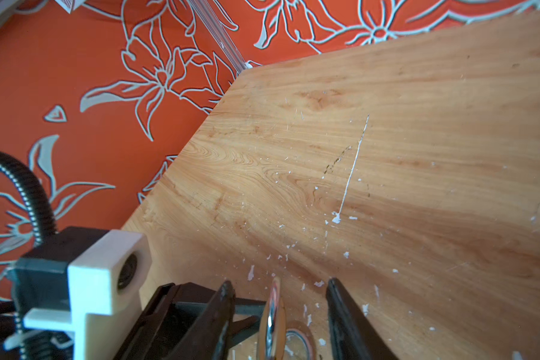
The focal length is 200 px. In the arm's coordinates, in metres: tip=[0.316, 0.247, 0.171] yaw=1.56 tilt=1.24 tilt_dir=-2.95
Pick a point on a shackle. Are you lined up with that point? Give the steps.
Shackle: pixel (273, 312)
Where the gripper would land if it went straight down: (359, 325)
Offset right in the image: about -0.012 m
Offset up in the image: about -0.006 m (measured in the arm's xy plane; from this camera angle, the point appears above the landing spot)
Image right, in the arm's axes = (cos(yaw), sin(yaw)) = (cos(1.56), sin(1.56)) = (0.011, 1.000)
Image up, in the arm's axes = (-sin(yaw), cos(yaw)) = (-1.000, 0.011)
Move = offset right * image right + offset up * image up = -0.012 * (0.011, 1.000) + (-0.006) * (-1.000, 0.011) = (0.006, -0.012) m
Goal = tip + move = (0.316, 0.247) + (0.006, -0.012) = (0.322, 0.235) m
Length of the move = sqrt(0.006^2 + (-0.012)^2) = 0.013 m
Lined up (within 0.02 m)? 0.013 < 0.02, so yes
